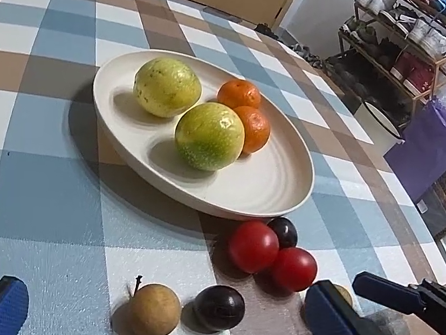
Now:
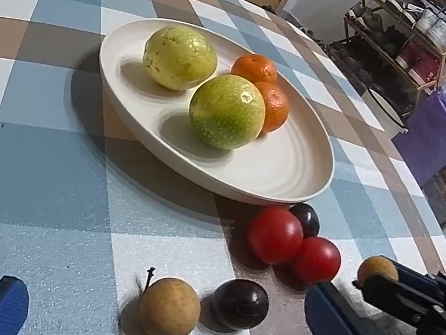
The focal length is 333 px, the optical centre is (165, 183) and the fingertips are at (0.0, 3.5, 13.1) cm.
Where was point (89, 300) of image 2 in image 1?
[85, 304]
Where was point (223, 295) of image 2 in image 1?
[203, 299]
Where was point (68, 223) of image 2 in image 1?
[67, 238]
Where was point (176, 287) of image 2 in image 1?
[159, 290]
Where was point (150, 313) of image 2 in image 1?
[137, 314]
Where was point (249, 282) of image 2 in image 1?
[227, 288]
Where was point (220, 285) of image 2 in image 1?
[202, 290]
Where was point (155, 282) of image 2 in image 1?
[141, 287]
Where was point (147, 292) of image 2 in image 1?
[135, 296]
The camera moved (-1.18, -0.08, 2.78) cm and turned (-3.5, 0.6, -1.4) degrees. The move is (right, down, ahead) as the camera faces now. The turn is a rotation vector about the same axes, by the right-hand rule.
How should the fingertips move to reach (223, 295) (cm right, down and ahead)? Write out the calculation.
In image 1: (203, 299)
Lens distortion: small
Without the rotation = (203, 299) rotated by (3.5, -0.6, 1.4) degrees = (196, 277)
Shift in x = 196 - 223 = -27 px
Pixels from centre = 196 - 165 = 31 px
Depth = (focal length * move right - pixels from centre * move ahead) / shift = (333 * (-1.18) - 31 * 2.78) / (-27) = (-392.94 - 86.18) / (-27) = -479.12 / (-27) = 17.7 cm
Right of the camera ~ 3.2 cm
Down from the camera ~ 6.2 cm
Offset = (right, down, depth) - fingertips = (3.2, 6.2, 17.7) - (0.0, 3.5, 13.1) = (3.2, 2.7, 4.6) cm
If I closed now, would that point be between the fingertips? no
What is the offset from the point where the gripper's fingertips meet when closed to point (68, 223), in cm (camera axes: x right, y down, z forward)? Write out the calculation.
In image 1: (67, 238)
Lens distortion: small
Without the rotation = (67, 238) rotated by (3.5, -0.6, 1.4) degrees = (63, 215)
Shift in y = 215 - 223 = -8 px, too small to triangulate
Estimated depth ~ 18.1 cm
Right of the camera ~ -5.5 cm
Down from the camera ~ 2.2 cm
Offset = (right, down, depth) - fingertips = (-5.5, 2.2, 18.1) - (0.0, 3.5, 13.1) = (-5.5, -1.3, 5.0) cm
If I closed now, would that point be between the fingertips? no
